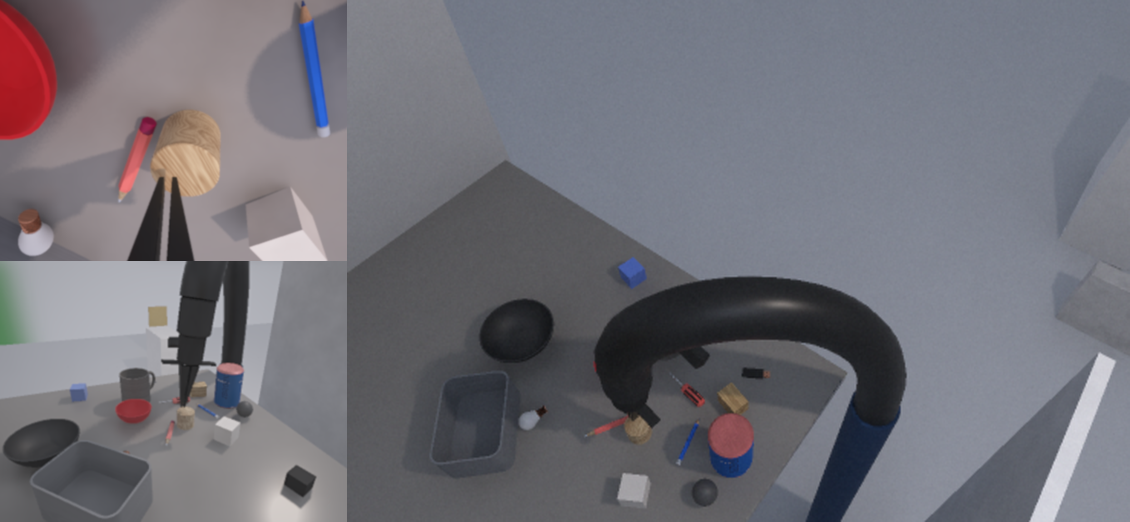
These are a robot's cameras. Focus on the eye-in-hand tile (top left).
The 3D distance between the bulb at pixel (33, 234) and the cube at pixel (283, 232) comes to twenty-three centimetres.
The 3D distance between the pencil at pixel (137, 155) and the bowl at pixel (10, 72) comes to ten centimetres.
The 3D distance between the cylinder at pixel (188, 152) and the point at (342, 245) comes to nineteen centimetres.
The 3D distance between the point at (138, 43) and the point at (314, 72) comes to eleven centimetres.
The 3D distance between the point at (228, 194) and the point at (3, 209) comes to twenty-three centimetres.
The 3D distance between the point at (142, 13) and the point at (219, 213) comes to seventeen centimetres.
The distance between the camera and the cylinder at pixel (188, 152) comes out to sixteen centimetres.
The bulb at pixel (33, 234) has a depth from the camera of twenty-six centimetres.
